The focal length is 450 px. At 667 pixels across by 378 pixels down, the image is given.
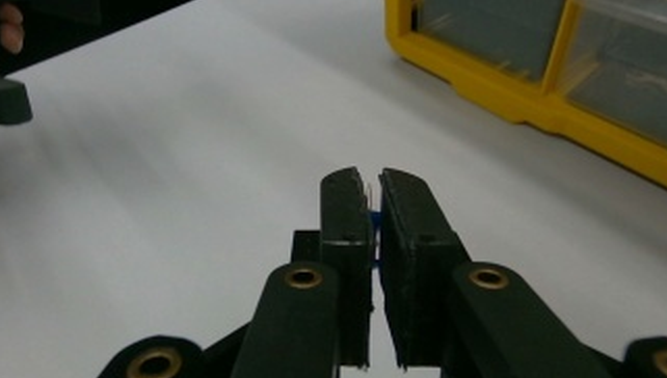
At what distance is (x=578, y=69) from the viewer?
261mm

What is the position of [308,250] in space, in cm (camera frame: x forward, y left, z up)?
(8.9, 0.5, -1.2)

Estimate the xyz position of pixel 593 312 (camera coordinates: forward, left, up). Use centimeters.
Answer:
(21.5, -12.3, -5.9)

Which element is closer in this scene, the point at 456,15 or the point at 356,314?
the point at 356,314

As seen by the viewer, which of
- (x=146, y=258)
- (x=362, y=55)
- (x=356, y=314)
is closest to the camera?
(x=356, y=314)

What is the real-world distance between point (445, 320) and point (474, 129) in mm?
250

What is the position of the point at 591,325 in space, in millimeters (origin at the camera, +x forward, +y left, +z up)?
(211, -120, -63)

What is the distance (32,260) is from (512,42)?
0.326 m

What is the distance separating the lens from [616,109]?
0.839 ft

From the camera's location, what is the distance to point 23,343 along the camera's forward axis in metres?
0.234

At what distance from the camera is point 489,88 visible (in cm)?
30.3

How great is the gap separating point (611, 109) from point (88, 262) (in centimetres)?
31.8

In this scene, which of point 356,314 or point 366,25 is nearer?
point 356,314

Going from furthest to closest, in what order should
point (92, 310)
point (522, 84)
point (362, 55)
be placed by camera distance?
point (362, 55) > point (522, 84) > point (92, 310)

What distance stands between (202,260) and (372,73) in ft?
0.664

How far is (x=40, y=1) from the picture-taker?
267 millimetres

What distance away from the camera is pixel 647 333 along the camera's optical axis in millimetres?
206

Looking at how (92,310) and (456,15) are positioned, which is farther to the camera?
(456,15)

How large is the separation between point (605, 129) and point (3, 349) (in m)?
0.350

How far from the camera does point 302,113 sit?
1.116 feet

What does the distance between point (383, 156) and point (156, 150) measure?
16.4cm

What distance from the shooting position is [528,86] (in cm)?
29.2

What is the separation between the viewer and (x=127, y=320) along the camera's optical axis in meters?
0.237
